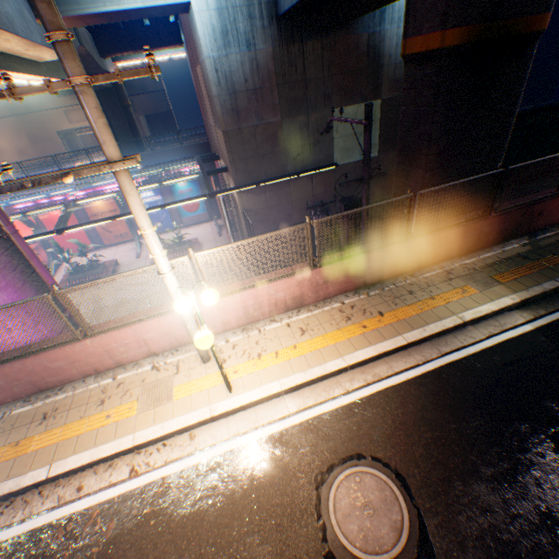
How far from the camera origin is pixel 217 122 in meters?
14.9

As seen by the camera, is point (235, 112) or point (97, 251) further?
point (97, 251)

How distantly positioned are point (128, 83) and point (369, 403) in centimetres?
4764

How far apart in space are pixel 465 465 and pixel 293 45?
1683cm

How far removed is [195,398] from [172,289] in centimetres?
221

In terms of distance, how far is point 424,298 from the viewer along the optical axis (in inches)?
266

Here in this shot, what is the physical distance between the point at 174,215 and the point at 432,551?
2850 centimetres

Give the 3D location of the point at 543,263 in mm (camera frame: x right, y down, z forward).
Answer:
(6754, -413, 7145)

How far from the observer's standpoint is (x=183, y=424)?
503 cm

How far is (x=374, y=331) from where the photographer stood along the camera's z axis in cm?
614

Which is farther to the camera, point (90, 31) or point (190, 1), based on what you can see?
point (90, 31)

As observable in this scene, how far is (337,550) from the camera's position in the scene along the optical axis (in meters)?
3.58

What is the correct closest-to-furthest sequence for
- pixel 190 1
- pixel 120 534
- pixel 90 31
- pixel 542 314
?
1. pixel 120 534
2. pixel 542 314
3. pixel 190 1
4. pixel 90 31

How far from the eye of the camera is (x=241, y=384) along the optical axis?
5.52m

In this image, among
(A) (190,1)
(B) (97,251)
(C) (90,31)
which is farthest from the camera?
(B) (97,251)

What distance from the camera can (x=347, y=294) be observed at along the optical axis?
7.21 meters

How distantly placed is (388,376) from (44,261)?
100 ft

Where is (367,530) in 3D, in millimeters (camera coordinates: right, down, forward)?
(1159, 3316, 3691)

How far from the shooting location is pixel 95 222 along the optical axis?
1327cm

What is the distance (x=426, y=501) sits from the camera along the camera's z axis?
3.84m

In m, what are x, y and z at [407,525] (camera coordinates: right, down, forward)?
(1.68, 3.24, 3.68)

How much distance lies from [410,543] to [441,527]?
473 millimetres

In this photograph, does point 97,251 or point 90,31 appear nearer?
point 90,31
